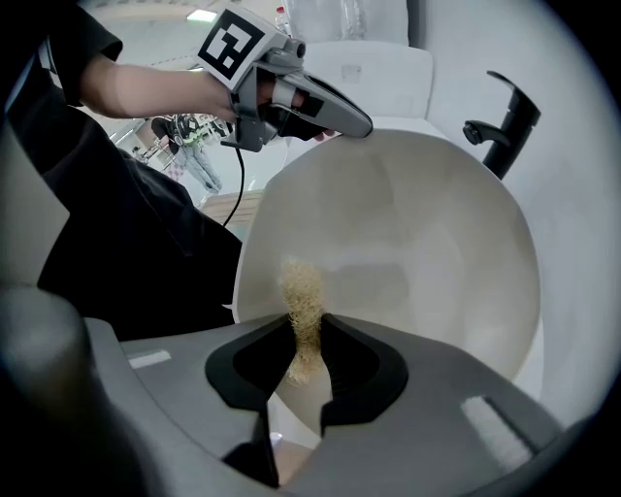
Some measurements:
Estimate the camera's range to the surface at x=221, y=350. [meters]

Approximately 0.051 m.

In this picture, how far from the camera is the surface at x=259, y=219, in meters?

Approximately 0.149 m.

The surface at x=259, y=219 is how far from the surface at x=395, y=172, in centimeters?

Approximately 17.7 cm.

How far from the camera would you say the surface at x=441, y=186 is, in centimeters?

Approximately 14.8 cm.

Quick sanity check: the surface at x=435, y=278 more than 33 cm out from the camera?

Nope.

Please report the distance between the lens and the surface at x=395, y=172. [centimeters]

Approximately 16.4 cm.

